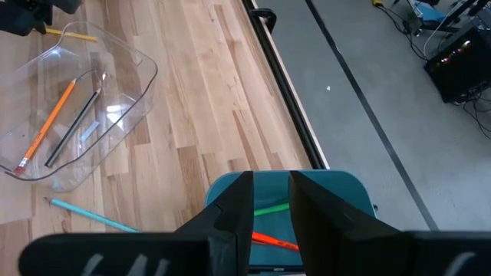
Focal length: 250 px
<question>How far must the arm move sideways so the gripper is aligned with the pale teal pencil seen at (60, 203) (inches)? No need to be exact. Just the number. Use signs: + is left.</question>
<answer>12</answer>
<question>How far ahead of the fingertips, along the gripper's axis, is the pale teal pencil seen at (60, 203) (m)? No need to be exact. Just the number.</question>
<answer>0.22</answer>
